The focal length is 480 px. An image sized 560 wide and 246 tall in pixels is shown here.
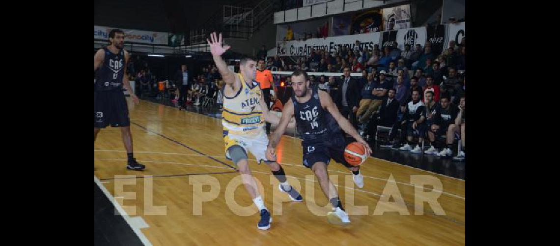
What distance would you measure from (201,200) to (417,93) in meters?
5.58

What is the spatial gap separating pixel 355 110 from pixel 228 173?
474 centimetres

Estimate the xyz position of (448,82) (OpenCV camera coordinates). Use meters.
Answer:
(3.45, -0.83, 9.84)

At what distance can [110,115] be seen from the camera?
666cm

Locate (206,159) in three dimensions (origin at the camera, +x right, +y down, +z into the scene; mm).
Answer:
(-1239, 613, 8062)

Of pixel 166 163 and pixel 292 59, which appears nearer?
pixel 166 163

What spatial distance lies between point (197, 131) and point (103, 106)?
5245 mm

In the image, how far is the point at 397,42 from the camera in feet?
48.0

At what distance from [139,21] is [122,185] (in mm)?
24867

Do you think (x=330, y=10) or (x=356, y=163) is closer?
(x=356, y=163)

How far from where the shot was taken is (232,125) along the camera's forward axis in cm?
488

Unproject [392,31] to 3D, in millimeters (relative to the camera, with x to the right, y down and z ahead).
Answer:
(3483, -2815, 14859)

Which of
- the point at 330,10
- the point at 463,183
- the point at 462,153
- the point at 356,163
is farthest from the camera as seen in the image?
the point at 330,10

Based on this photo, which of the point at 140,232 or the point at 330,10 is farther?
the point at 330,10

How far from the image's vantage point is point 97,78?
22.0 feet

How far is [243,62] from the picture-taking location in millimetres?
4707

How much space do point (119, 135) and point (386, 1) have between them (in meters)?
10.3

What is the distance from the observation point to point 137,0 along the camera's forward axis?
2922 cm

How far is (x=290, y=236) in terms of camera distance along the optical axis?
4309 millimetres

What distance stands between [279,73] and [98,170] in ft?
28.9

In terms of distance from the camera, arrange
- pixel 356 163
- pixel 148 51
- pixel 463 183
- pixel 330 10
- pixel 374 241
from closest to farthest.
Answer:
pixel 374 241
pixel 356 163
pixel 463 183
pixel 330 10
pixel 148 51

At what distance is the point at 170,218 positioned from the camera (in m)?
4.74

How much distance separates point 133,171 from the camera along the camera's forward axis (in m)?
6.93
